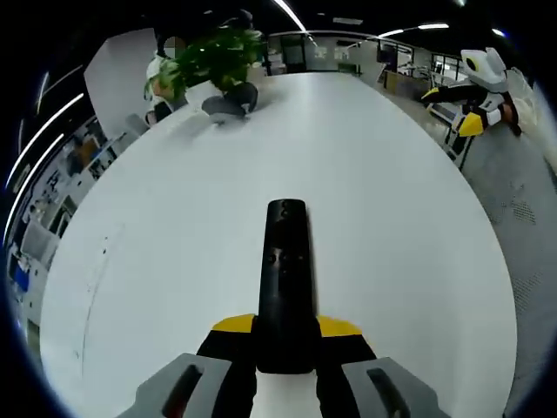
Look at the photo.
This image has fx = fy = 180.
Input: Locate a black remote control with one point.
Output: (283, 274)
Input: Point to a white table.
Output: (374, 200)
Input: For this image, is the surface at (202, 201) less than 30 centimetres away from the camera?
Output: Yes.
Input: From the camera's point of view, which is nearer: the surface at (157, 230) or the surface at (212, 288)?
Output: surface at (212, 288)
